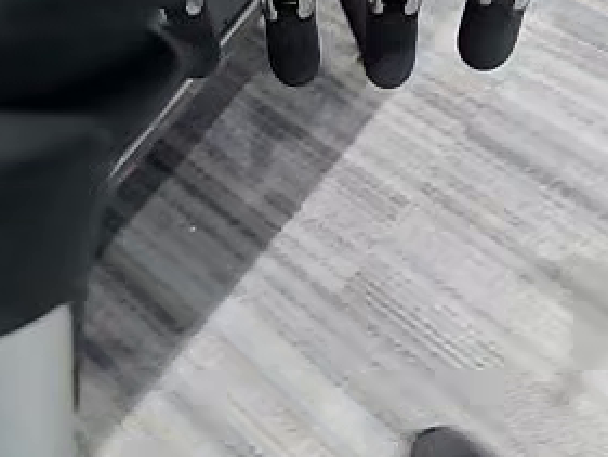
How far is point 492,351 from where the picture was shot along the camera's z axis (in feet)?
1.90

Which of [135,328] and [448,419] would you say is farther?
[135,328]

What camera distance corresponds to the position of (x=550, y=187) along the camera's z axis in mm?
611

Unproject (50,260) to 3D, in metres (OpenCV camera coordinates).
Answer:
(-0.025, 0.003, 0.066)

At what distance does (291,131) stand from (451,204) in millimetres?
187

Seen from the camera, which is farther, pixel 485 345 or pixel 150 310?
pixel 150 310

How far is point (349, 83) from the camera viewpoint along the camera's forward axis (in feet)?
2.31

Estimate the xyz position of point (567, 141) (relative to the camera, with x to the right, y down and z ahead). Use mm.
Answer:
(245, -80, 621)

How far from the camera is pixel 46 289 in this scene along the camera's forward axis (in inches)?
2.65

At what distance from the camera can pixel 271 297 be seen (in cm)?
65.0

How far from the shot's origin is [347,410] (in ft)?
1.96

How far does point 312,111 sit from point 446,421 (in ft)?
1.10

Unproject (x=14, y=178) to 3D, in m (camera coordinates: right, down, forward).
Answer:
(-0.025, -0.004, 0.058)

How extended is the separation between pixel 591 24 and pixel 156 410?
1.846 ft

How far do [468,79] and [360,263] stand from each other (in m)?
0.22

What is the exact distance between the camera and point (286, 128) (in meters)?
0.71

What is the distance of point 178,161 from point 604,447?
19.30 inches

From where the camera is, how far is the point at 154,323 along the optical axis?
67.2 centimetres

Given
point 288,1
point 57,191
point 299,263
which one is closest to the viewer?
point 57,191

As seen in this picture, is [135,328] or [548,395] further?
[135,328]

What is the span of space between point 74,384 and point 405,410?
1.751 ft

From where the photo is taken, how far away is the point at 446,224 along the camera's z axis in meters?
0.63

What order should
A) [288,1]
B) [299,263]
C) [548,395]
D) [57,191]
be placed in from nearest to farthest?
[57,191] < [288,1] < [548,395] < [299,263]
